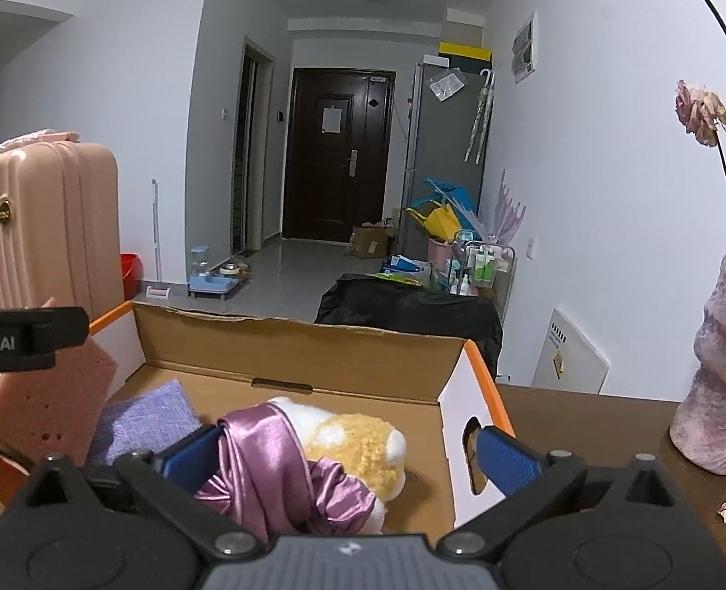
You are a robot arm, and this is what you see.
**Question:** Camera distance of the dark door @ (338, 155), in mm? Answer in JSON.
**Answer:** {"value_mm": 4424}

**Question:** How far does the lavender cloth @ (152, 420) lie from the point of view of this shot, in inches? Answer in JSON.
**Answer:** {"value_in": 8.8}

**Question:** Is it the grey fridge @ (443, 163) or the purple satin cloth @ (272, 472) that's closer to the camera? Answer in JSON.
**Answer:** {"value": "purple satin cloth"}

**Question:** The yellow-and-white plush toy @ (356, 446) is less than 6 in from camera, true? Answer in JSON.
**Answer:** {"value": false}

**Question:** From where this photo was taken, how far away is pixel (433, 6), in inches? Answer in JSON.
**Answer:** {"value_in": 119.1}

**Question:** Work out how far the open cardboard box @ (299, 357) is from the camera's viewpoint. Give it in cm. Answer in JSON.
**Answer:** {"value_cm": 34.8}

